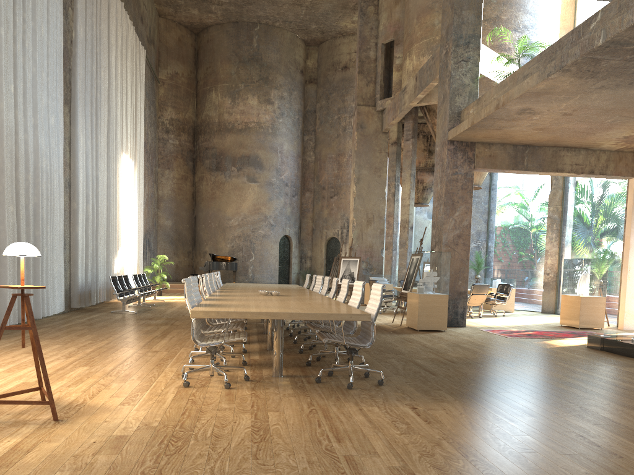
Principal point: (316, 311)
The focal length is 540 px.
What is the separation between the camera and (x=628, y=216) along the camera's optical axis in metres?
11.9

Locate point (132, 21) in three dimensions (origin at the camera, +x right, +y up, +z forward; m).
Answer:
(-6.11, 9.58, 17.98)

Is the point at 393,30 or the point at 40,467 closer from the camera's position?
the point at 40,467

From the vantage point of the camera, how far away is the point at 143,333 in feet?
29.2

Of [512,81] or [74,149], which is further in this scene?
[74,149]

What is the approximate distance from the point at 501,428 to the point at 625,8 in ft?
17.5

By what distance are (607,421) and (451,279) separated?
23.6 ft

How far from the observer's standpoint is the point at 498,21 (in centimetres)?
1383

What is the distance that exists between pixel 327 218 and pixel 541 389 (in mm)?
20491

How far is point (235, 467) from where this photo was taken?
3138 mm

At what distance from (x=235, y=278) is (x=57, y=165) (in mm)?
12519

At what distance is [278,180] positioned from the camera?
958 inches

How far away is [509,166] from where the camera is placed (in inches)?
447

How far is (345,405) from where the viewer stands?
4.64 meters

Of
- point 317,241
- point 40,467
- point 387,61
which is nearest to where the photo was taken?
point 40,467

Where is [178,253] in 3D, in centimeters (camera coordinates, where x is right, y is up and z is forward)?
(-626, 260, 2452)

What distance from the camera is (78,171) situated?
1219cm

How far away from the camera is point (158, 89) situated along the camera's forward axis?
23186 millimetres

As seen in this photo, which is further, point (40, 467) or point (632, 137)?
point (632, 137)

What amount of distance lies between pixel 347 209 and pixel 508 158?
13721mm

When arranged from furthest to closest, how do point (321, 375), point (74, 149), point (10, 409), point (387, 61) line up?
1. point (387, 61)
2. point (74, 149)
3. point (321, 375)
4. point (10, 409)

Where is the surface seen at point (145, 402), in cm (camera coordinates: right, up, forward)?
(-143, -76, 453)

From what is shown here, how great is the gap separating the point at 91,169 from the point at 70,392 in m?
9.74
